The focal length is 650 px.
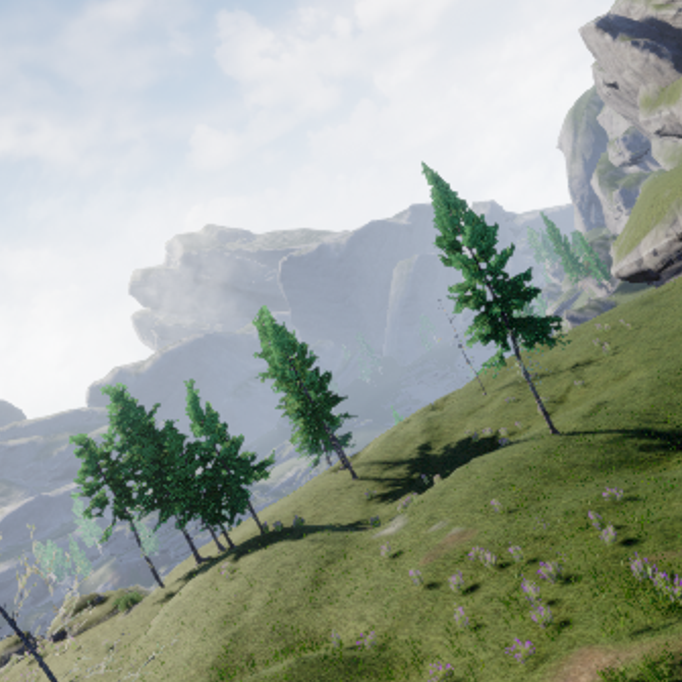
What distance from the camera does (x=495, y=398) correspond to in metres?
49.4

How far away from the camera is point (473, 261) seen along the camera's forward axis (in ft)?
107

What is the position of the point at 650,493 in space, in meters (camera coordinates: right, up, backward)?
(11.25, -5.31, -25.00)

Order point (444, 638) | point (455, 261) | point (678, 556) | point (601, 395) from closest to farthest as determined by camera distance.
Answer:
point (678, 556), point (444, 638), point (455, 261), point (601, 395)

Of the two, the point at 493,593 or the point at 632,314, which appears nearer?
the point at 493,593

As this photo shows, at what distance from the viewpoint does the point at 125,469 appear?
45.1 m

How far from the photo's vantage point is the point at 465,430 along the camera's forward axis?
154ft

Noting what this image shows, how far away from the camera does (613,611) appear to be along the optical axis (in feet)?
60.2

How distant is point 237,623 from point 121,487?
19749 mm

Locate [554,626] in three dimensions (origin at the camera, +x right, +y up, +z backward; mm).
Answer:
(5737, -7445, -19034)

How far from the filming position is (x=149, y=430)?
46.5 meters

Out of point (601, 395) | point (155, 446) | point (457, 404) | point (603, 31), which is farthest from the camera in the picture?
point (603, 31)

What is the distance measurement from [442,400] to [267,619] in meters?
30.8

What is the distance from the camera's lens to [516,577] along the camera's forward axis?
22.8m

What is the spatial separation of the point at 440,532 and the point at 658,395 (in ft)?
47.1

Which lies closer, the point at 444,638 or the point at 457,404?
the point at 444,638

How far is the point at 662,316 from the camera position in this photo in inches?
1793

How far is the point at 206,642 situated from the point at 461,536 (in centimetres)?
1161

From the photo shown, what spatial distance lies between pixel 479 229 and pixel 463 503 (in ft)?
42.5

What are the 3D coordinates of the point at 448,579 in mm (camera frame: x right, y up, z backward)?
(3704, -7958, -24133)

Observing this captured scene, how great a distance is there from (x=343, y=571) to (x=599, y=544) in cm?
1201

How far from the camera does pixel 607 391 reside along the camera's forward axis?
39.1 metres
